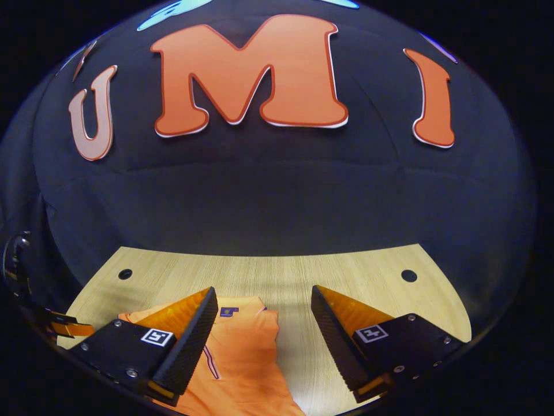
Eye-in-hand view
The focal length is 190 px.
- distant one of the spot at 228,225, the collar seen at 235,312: The spot at 228,225
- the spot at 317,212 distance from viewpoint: 43.3cm
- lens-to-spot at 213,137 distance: 31.7cm
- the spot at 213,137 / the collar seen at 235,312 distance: 41.7cm
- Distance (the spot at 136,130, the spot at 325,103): 39.5cm
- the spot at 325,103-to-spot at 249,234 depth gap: 20.3cm
